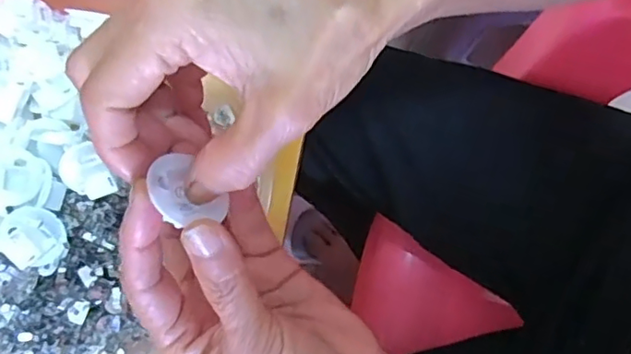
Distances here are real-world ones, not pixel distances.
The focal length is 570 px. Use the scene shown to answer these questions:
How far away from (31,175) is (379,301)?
0.313m

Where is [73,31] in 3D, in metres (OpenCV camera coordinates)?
(-0.145, -0.087, 0.340)

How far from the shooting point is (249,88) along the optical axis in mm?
190

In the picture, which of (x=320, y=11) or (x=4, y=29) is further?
(x=4, y=29)

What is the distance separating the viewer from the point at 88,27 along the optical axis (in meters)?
0.335

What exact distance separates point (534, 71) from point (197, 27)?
1.124ft

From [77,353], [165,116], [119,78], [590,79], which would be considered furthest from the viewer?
[590,79]

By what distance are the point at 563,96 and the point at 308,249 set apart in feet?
1.428

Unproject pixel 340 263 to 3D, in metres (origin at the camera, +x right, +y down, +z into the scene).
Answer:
(0.036, 0.123, 0.814)

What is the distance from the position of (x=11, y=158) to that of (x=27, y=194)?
0.023 meters

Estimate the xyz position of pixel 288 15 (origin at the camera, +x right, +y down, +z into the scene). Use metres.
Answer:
(-0.009, -0.053, 0.187)

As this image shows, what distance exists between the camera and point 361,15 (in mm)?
188

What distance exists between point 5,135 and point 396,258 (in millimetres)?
333

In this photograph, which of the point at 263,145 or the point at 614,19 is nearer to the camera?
the point at 263,145

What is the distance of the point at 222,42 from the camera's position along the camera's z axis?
0.602ft

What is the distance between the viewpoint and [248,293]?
0.694ft

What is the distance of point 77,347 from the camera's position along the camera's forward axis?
1.030 feet

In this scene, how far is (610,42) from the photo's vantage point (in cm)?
38.2

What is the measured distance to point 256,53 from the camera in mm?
185

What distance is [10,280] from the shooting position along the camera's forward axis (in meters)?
0.314

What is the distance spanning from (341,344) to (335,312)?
1.5 cm

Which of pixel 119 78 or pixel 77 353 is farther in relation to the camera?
pixel 77 353

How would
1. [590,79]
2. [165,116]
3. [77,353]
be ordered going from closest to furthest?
[165,116], [77,353], [590,79]
